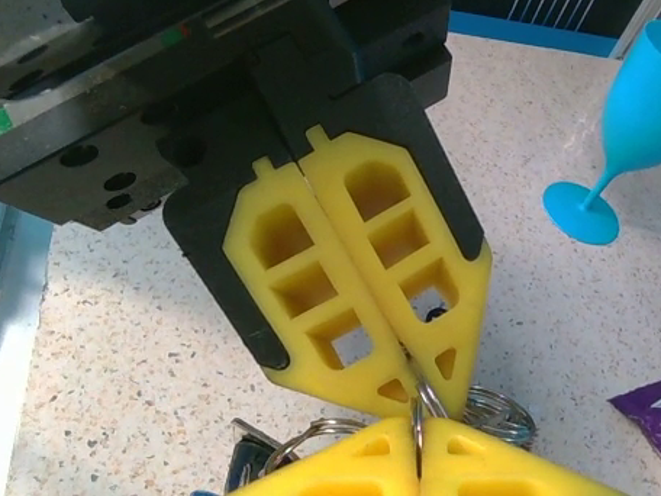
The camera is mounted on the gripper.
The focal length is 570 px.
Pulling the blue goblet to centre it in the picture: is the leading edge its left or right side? left
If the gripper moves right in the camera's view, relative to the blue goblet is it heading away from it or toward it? toward it
